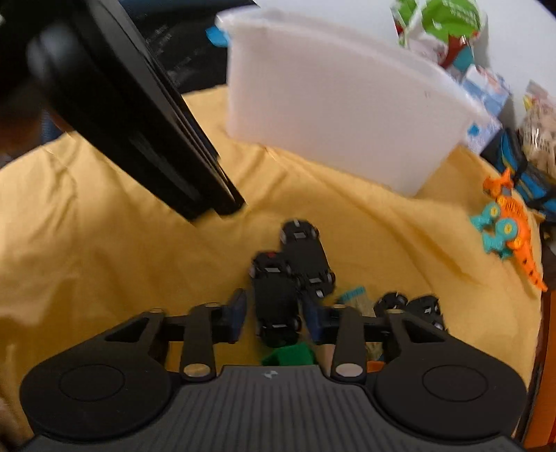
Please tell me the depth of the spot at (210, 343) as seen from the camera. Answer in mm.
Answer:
69
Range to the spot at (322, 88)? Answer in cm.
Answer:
19
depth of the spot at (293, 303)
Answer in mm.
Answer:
166
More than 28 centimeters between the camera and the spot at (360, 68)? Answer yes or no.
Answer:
no
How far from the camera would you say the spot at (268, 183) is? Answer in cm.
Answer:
24
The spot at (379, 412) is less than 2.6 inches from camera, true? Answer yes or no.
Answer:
yes
